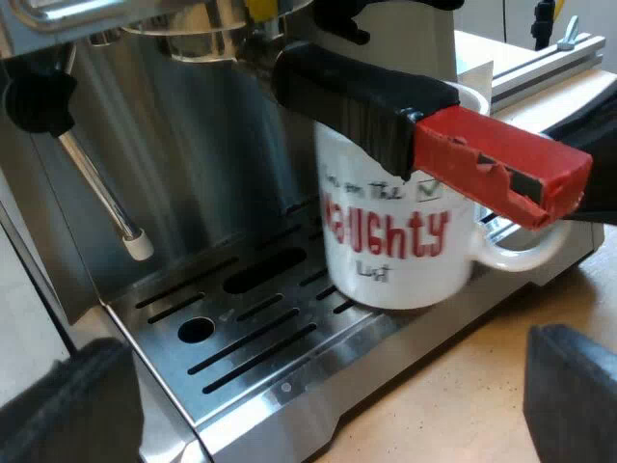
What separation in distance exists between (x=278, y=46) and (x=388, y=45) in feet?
0.565

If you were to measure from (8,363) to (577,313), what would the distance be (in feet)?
1.094

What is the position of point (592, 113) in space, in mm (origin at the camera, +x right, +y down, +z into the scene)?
(123, -59, 262)

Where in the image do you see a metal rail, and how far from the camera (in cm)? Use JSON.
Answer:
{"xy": [545, 64], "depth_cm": 62.7}

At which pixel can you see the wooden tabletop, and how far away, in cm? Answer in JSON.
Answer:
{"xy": [453, 395], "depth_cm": 32.9}

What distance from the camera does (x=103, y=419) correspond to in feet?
0.342

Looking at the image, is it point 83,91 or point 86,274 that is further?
point 86,274

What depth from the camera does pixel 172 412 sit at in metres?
0.272

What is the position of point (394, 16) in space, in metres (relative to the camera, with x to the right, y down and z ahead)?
(0.049, -0.143, 0.368)

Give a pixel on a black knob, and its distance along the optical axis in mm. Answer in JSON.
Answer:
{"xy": [40, 97], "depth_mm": 261}

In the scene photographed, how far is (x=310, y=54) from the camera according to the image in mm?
214

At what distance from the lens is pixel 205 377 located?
0.933 ft

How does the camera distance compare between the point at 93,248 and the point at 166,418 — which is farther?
the point at 93,248

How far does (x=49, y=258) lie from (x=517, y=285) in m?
0.268

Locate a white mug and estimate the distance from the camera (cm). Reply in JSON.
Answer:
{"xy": [395, 241], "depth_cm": 27.9}

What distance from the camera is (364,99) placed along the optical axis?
18.5cm

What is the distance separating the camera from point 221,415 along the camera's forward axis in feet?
0.877

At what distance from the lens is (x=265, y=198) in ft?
1.230

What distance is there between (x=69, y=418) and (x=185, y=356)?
20.7 centimetres

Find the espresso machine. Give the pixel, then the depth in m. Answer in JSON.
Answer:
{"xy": [183, 126], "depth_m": 0.317}

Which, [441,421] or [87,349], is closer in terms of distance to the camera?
[87,349]

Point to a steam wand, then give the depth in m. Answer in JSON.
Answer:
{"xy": [102, 197], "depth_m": 0.301}

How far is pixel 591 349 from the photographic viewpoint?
0.101 meters
